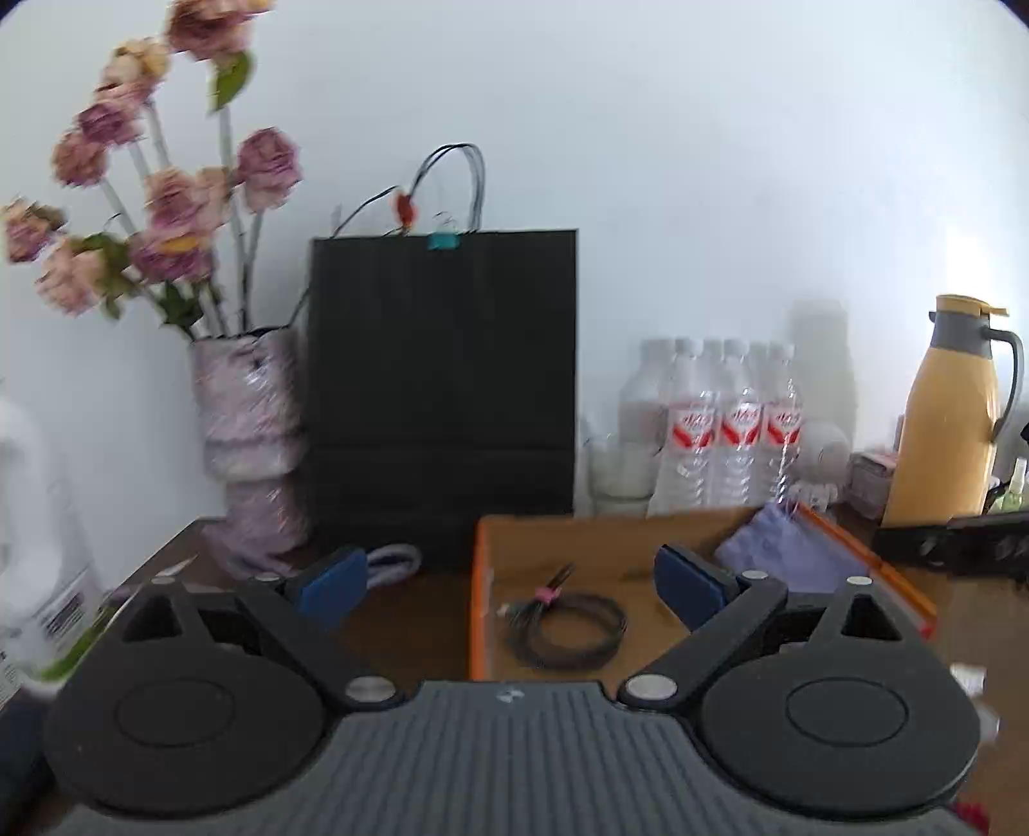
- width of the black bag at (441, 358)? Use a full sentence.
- The estimated width of the black bag at (441, 358) is 243 mm.
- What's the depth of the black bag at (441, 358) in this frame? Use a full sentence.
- The distance from the camera to the black bag at (441, 358) is 416 mm.
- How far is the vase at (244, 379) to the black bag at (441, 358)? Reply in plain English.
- Straight-line distance, the vase at (244, 379) to the black bag at (441, 358): 193 mm.
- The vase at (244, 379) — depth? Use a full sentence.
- The distance between the lens and the vase at (244, 379) is 404 mm.
